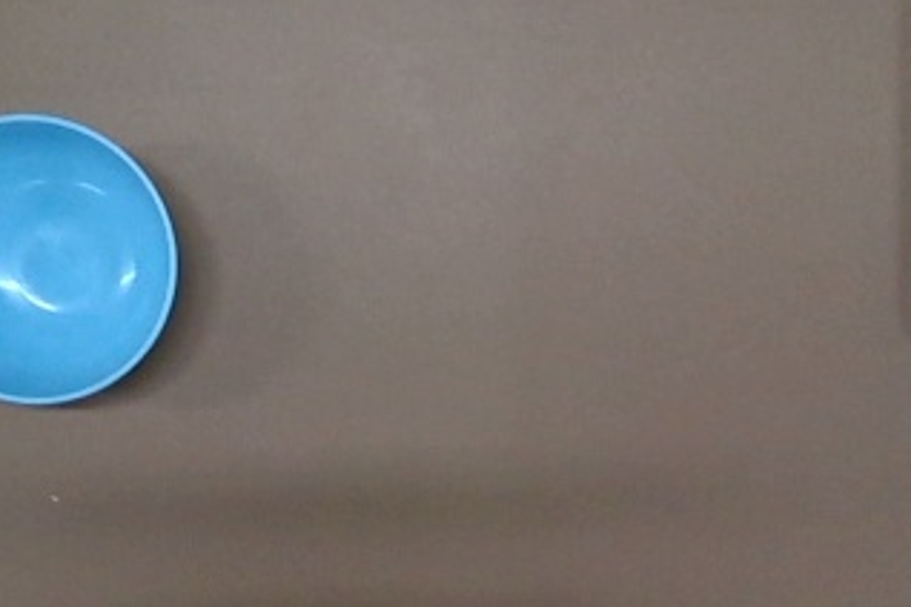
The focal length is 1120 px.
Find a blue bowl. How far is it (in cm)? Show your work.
Location: (32, 236)
Edges: (31, 115), (31, 402)
Size in the image = 402 - 115 = 287 px
Physical size ≈ 13.6 cm
Depth = focal length · physical size / size in the image = 1120 · 13.6 / 287 = 53.1 cm
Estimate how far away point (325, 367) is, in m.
0.58
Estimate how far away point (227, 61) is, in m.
0.56
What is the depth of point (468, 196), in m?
0.58
